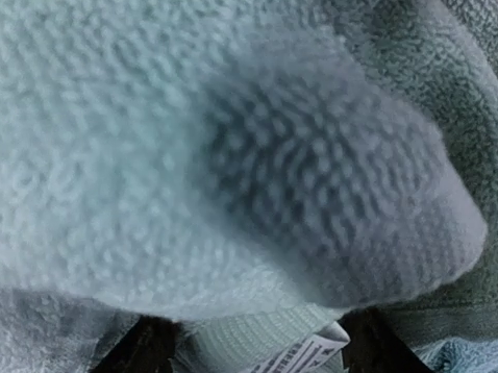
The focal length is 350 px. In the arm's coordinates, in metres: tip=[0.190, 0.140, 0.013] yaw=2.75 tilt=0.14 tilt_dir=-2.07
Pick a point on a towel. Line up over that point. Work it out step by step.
Towel: pixel (293, 154)
Spot straight below the gripper: (258, 326)
Gap right in the picture ≈ 0.005 m
Gap up in the picture ≈ 0.062 m
Picture right, in the arm's axes = (cos(yaw), sin(yaw)) = (cos(2.75), sin(2.75)) = (-0.924, 0.382)
Picture up, in the arm's axes = (-sin(yaw), cos(yaw)) = (-0.382, -0.924)
Move = gap right × picture right + gap up × picture up = 0.005 × (-0.924, 0.382) + 0.062 × (-0.382, -0.924) = (-0.028, -0.055) m
Target = tip + move = (0.190, 0.140) + (-0.028, -0.055) = (0.162, 0.085) m
Length of the move = √((-0.028)² + (-0.055)²) = 0.062 m
Lined up already (within 0.02 m)? 0.062 ≥ 0.02, so no
